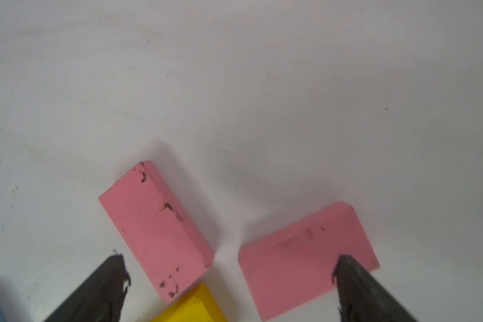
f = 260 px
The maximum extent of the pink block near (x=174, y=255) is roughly 6.1 cm.
